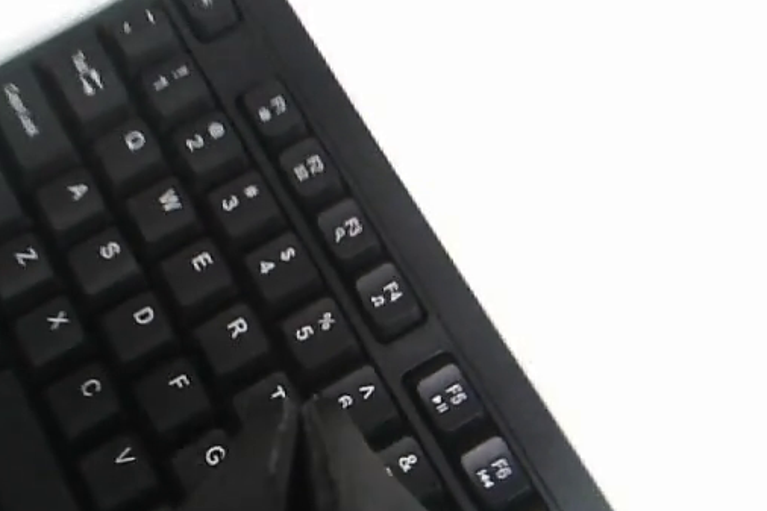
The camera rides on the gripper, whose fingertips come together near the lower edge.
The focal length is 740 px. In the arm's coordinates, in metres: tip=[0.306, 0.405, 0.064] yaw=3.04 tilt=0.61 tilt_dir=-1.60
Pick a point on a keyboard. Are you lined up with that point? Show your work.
Keyboard: at (149, 229)
Where the gripper would land if it went straight down: (300, 486)
Offset right in the image ~ -0.040 m
Offset up in the image ~ 0.062 m
Image right, in the arm's axes = (cos(yaw), sin(yaw)) = (cos(3.04), sin(3.04)) = (-0.995, 0.101)
Image up, in the arm's axes = (-sin(yaw), cos(yaw)) = (-0.101, -0.995)
Move = offset right * image right + offset up * image up = -0.040 * (-0.995, 0.101) + 0.062 * (-0.101, -0.995) = (0.034, -0.066) m
New position = tip + move = (0.306, 0.405) + (0.034, -0.066) = (0.340, 0.339) m
Distance to move = sqrt(0.034**2 + (-0.066)**2) = 0.074 m
Lined up (within 0.02 m)? 0.074 >= 0.02, so no
